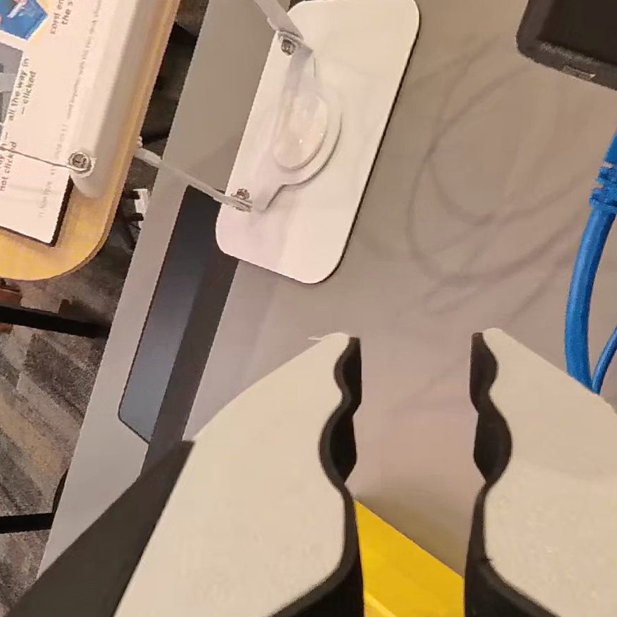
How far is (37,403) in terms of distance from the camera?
8.099ft

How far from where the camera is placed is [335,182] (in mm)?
464

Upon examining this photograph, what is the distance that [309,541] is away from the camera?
0.240 ft

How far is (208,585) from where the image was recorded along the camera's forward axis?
6.9 centimetres

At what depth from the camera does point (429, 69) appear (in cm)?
42.5

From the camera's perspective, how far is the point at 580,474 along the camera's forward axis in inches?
3.01

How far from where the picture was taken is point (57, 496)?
2.22m

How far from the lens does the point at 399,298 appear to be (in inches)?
15.70

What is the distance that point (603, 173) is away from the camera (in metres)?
0.14
